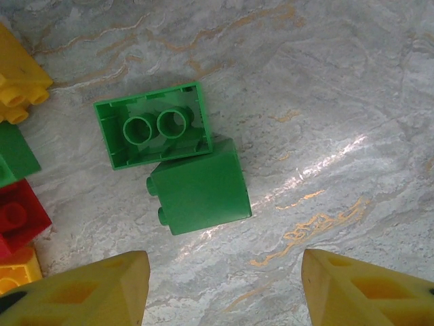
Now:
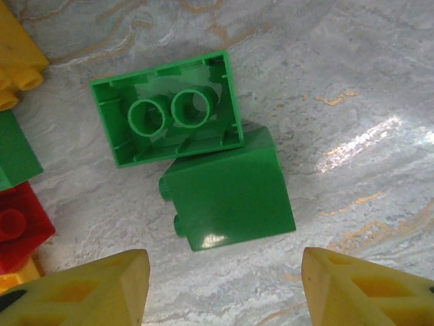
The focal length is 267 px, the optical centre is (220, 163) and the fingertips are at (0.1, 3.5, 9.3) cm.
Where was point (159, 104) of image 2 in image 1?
[147, 120]
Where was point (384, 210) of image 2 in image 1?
[325, 204]
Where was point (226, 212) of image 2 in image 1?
[200, 205]
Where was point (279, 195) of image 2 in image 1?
[240, 191]
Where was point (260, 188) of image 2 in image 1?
[225, 184]
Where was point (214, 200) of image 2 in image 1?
[190, 194]
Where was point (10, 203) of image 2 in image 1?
[14, 198]
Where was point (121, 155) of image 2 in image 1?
[116, 159]
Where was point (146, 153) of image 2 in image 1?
[136, 158]
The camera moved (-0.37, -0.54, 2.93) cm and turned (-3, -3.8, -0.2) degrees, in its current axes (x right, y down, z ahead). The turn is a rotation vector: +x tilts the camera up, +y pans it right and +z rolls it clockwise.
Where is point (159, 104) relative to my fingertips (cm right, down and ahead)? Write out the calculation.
Match in image 1: (147, 120)
Lens distortion: small
With the camera's turn undone = (147, 120) rotated by (3, 3.8, 0.2) degrees = (165, 106)
Parallax in x = 165 - 159 = 6 px, too small to triangulate
Depth by eye: about 9.0 cm
Right of the camera = (x - centre x) * depth / focal length = (159 - 220) * 9.0 / 267 = -2.1 cm
Down from the camera = (y - centre y) * depth / focal length = (104 - 163) * 9.0 / 267 = -2.0 cm
Offset = (right, down, depth) - fingertips = (-2.1, -2.0, 9.0) - (0.1, 3.5, 9.3) = (-2.2, -5.5, -0.3) cm
Between the fingers? no
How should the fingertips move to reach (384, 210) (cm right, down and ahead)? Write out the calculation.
Match in image 1: (325, 204)
Lens distortion: small
With the camera's turn undone = (325, 204) rotated by (3, 3.8, 0.2) degrees = (345, 191)
Parallax in x = 345 - 384 = -39 px
Pixels from centre = 345 - 220 = 125 px
Depth = (focal length * move right - pixels from centre * move ahead) / parallax = (267 * (-0.37) - 125 * 2.93) / (-39) = (-98.79 - 366.25) / (-39) = -465.04 / (-39) = 11.9 cm
Right of the camera = (x - centre x) * depth / focal length = (384 - 220) * 11.9 / 267 = 7.3 cm
Down from the camera = (y - centre y) * depth / focal length = (210 - 163) * 11.9 / 267 = 2.1 cm
Offset = (right, down, depth) - fingertips = (7.3, 2.1, 11.9) - (0.1, 3.5, 9.3) = (7.2, -1.4, 2.6) cm
Between the fingers? no
